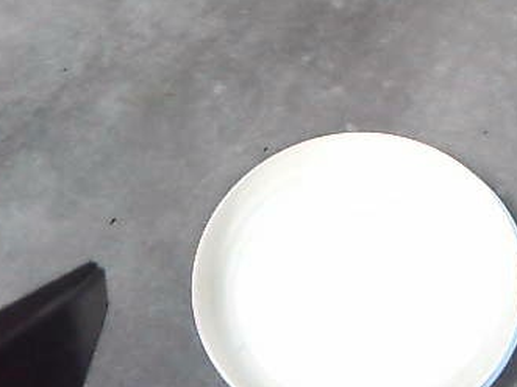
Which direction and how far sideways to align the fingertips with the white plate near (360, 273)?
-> 0.1 inches to the left.
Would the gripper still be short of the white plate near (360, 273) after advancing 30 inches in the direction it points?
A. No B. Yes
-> A
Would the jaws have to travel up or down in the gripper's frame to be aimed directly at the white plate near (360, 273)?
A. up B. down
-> B
